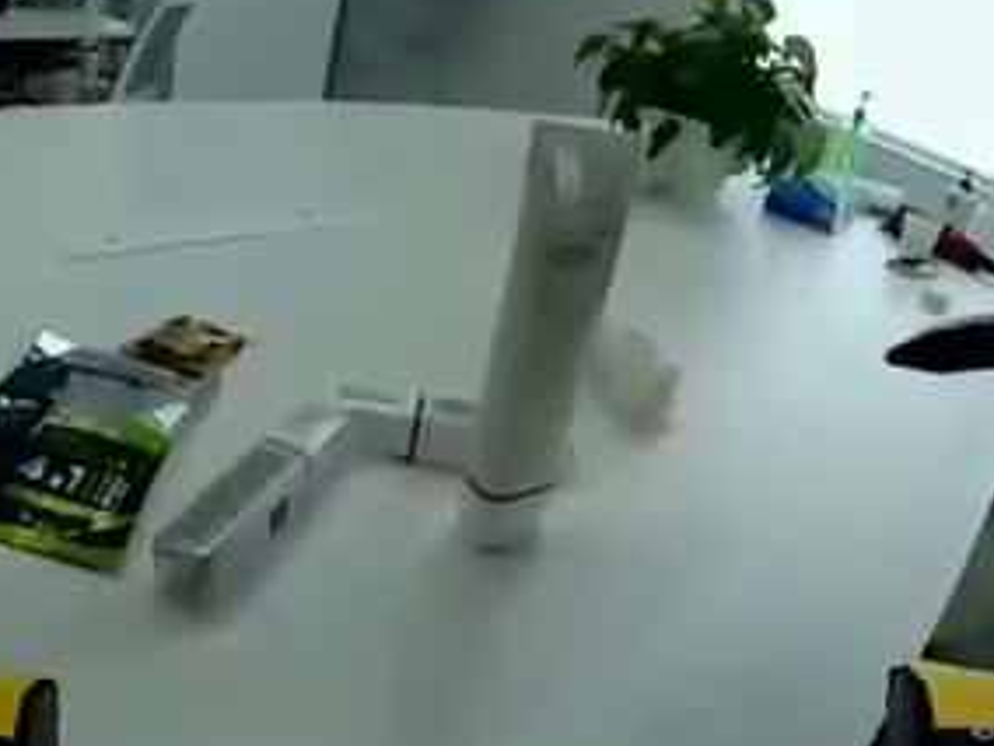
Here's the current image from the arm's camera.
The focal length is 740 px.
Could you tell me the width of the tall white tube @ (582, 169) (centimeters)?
I'd estimate 3.7 cm.
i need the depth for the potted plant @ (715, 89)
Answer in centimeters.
It's roughly 98.4 cm from the lens.
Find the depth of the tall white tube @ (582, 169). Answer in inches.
Depth: 10.0 in.
